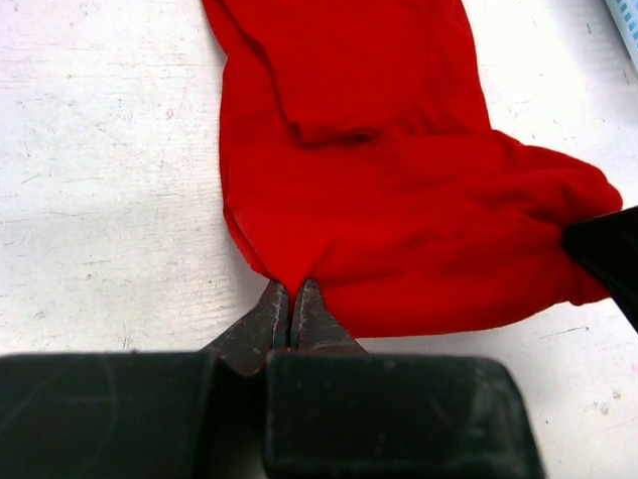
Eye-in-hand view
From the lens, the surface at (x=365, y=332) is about 157mm away.
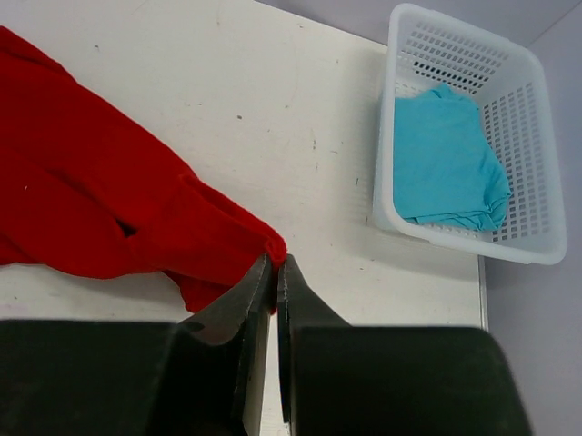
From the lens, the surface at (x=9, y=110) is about 388mm away.
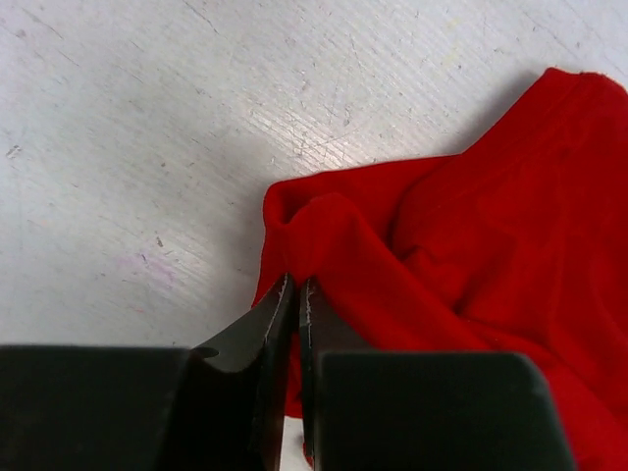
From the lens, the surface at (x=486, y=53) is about 176mm away.
